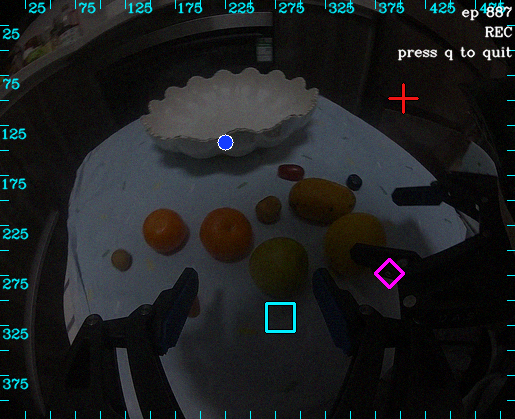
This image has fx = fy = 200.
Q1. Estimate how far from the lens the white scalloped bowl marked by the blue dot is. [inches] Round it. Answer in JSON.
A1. {"estimate_in": 8}

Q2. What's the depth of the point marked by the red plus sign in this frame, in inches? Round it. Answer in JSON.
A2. {"estimate_in": 17}

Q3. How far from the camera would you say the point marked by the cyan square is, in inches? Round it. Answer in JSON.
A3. {"estimate_in": 6}

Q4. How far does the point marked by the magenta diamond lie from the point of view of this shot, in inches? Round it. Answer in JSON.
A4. {"estimate_in": 4}

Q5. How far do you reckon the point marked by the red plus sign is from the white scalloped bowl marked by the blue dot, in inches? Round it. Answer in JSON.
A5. {"estimate_in": 26}

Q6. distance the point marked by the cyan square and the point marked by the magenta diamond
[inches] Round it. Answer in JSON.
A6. {"estimate_in": 4}

